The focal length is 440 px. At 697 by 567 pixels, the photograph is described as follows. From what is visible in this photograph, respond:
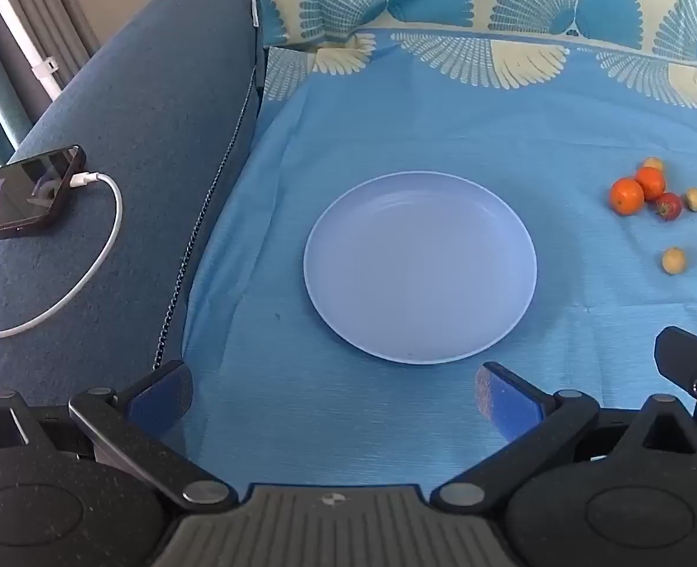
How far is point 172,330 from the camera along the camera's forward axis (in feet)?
1.109

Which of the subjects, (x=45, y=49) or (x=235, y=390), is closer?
(x=235, y=390)

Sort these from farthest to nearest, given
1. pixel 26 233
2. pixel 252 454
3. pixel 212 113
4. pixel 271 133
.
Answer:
pixel 271 133 > pixel 212 113 > pixel 252 454 > pixel 26 233

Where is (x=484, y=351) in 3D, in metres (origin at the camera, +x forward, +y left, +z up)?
(0.323, -0.105, -0.053)

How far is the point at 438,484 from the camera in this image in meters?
0.276

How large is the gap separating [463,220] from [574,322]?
0.136 meters

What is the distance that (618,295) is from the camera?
33.1cm

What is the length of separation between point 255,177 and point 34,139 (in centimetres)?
23.0

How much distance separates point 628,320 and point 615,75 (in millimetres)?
396

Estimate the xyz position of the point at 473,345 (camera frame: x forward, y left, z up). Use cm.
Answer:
(31.8, -9.4, -4.7)

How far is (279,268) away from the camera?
0.388m

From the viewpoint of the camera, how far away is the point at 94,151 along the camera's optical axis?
29.0 cm

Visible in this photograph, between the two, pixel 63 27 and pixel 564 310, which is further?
pixel 63 27

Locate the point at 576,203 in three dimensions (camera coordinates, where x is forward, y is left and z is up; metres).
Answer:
(0.390, -0.229, 0.078)

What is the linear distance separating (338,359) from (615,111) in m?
0.463

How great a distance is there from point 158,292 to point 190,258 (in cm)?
6.1

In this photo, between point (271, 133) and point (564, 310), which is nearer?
point (564, 310)

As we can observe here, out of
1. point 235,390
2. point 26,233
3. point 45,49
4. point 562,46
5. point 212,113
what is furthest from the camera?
point 45,49

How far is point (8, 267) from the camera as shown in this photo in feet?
0.742

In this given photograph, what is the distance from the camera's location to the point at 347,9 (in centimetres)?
52.3

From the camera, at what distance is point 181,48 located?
1.307 ft

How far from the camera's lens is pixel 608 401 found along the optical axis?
286 millimetres

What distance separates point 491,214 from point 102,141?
341 mm
